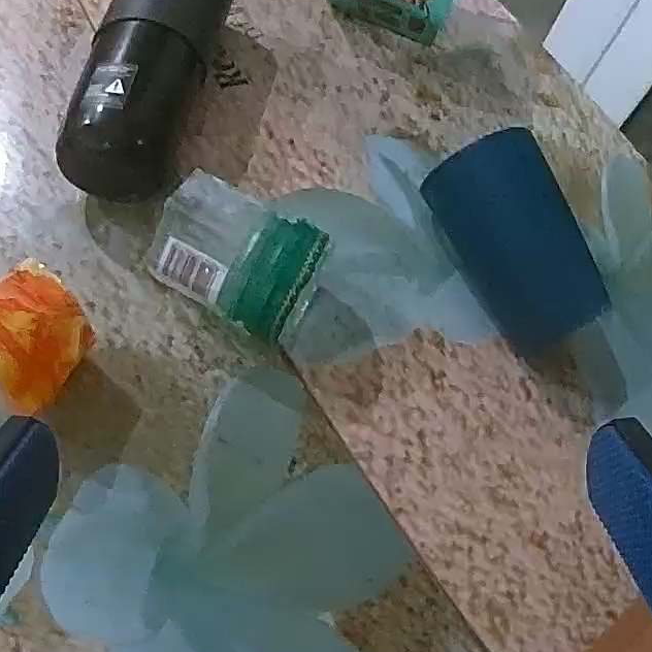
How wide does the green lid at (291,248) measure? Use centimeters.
3.2
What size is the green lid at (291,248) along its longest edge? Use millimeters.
59
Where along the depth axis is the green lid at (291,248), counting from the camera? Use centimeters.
29.6
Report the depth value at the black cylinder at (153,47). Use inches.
13.1
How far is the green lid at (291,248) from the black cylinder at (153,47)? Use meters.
0.142
